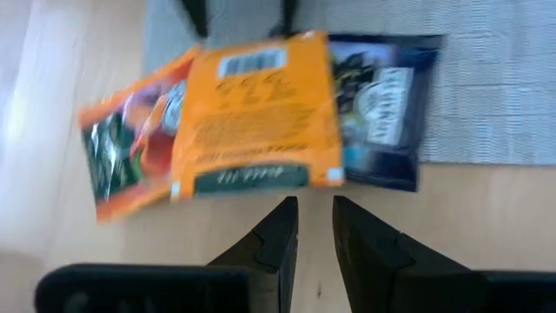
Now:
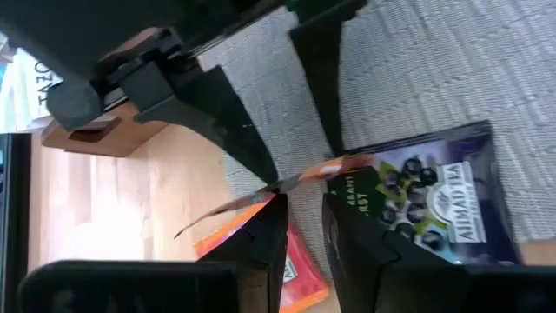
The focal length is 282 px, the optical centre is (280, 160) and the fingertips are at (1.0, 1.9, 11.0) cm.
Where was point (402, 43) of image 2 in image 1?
out of view
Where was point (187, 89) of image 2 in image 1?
out of view
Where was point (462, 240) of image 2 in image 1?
[374, 139]
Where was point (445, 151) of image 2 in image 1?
[393, 56]
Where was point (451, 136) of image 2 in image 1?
[404, 43]
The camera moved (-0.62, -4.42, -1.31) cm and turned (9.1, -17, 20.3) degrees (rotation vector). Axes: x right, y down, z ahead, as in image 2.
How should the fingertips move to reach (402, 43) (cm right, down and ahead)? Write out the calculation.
Same point in image 1: out of view, so can't triangulate
Depth ≈ 14.1 cm
Right of the camera = (x - centre x) × depth / focal length = (402 - 280) × 14.1 / 282 = 6.1 cm
Down from the camera = (y - centre y) × depth / focal length = (43 - 160) × 14.1 / 282 = -5.9 cm
From the fingertips = (right, down, depth) - fingertips = (6.1, -5.9, 14.1) - (1.0, 1.9, 11.0) = (5.1, -7.8, 3.1) cm
Between the fingers? no
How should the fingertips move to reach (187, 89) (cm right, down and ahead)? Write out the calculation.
Same point in image 1: out of view, so can't triangulate
Depth ≈ 13.0 cm
Right of the camera = (x - centre x) × depth / focal length = (187 - 280) × 13.0 / 282 = -4.3 cm
Down from the camera = (y - centre y) × depth / focal length = (89 - 160) × 13.0 / 282 = -3.3 cm
From the fingertips = (right, down, depth) - fingertips = (-4.3, -3.3, 13.0) - (1.0, 1.9, 11.0) = (-5.3, -5.2, 2.0) cm
Between the fingers? no
